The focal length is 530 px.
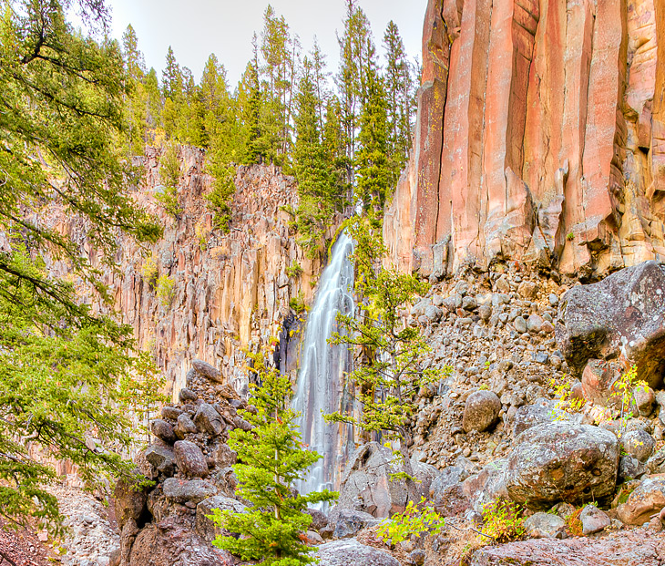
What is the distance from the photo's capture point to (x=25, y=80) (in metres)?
7.88

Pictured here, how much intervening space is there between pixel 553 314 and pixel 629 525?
32.6 feet

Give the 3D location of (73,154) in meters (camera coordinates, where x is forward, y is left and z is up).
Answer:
(8.26, 4.18, 2.07)

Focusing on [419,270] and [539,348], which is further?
[419,270]

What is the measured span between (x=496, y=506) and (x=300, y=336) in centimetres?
2080

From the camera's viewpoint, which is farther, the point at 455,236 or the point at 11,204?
the point at 455,236

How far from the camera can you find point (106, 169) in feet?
28.1

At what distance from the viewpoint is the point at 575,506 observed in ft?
22.4

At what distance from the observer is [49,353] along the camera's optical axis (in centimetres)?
663

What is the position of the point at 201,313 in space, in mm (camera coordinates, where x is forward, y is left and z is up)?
(31676, 8013, -1838)

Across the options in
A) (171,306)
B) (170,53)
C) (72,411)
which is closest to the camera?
(72,411)

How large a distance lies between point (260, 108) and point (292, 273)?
1493 centimetres

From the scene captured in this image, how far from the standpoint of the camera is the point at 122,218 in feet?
29.7

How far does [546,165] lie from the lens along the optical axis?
56.6 ft

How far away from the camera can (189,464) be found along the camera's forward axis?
1273cm

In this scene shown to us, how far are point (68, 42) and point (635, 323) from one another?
9619 millimetres

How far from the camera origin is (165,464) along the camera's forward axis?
42.3ft

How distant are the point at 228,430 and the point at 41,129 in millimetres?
9164

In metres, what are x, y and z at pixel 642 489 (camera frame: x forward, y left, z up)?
(6.38, -3.60, -2.42)

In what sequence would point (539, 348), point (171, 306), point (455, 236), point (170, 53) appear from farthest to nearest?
point (170, 53), point (171, 306), point (455, 236), point (539, 348)

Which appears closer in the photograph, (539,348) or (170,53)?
(539,348)

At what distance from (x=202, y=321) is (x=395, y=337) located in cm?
2127

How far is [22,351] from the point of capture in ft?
20.8
